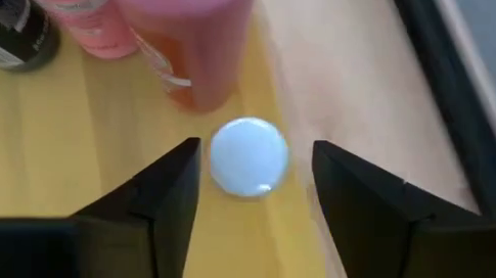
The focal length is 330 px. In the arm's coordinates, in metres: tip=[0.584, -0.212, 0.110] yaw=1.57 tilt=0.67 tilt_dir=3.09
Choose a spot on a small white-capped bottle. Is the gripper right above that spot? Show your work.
Small white-capped bottle: at (249, 155)
Going straight down, the gripper lands at: (257, 155)
Gap right in the picture ≈ -0.002 m
Gap up in the picture ≈ 0.000 m
Picture right, in the arm's axes = (cos(yaw), sin(yaw)) = (cos(1.57), sin(1.57)) = (0.001, 1.000)
Picture up, in the arm's axes = (-sin(yaw), cos(yaw)) = (-1.000, 0.001)
Move = gap right · picture right + gap up · picture up = -0.002 · (0.001, 1.000) + 0.000 · (-1.000, 0.001) = (0.000, -0.002) m
New position = tip + move = (0.584, -0.212) + (0.000, -0.002) = (0.584, -0.214) m
Length of the move = √(0.000² + (-0.002)²) = 0.002 m
Lined up (within 0.02 m)? 0.002 < 0.02, so yes
